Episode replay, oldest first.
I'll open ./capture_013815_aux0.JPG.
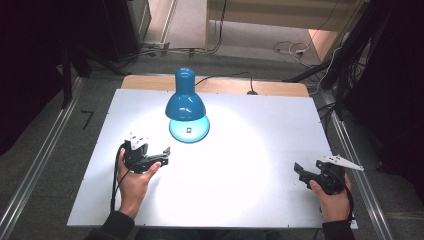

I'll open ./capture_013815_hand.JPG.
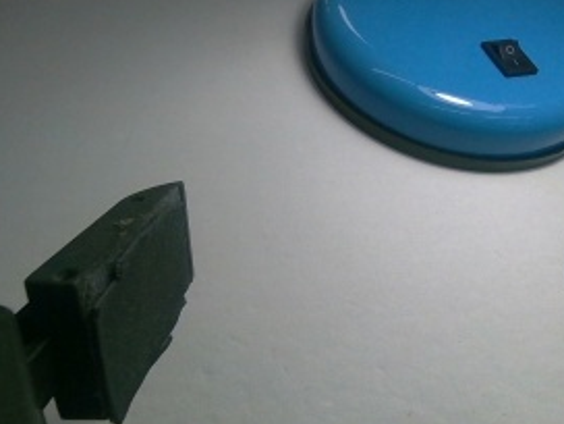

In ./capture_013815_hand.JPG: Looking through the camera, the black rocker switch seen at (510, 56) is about 168 mm away.
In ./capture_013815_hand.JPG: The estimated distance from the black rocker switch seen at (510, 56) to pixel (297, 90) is 88 mm.
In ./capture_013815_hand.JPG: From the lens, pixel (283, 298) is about 138 mm away.
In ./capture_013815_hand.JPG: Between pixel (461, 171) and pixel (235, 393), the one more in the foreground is pixel (235, 393).
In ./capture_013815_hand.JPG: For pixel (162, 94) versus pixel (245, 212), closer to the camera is pixel (245, 212).
